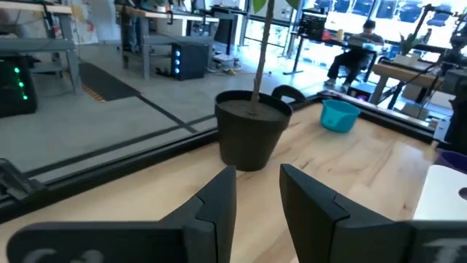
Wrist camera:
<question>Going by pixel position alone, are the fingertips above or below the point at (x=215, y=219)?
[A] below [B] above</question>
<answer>[B] above</answer>
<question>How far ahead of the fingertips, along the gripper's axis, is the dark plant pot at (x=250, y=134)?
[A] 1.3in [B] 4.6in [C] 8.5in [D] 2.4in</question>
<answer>[C] 8.5in</answer>
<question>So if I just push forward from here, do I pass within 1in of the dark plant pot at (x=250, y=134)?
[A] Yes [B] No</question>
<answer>[B] No</answer>
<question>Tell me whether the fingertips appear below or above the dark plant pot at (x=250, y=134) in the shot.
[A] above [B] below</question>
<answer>[B] below</answer>
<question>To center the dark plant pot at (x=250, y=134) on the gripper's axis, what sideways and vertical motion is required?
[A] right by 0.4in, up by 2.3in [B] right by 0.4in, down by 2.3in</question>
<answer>[B] right by 0.4in, down by 2.3in</answer>
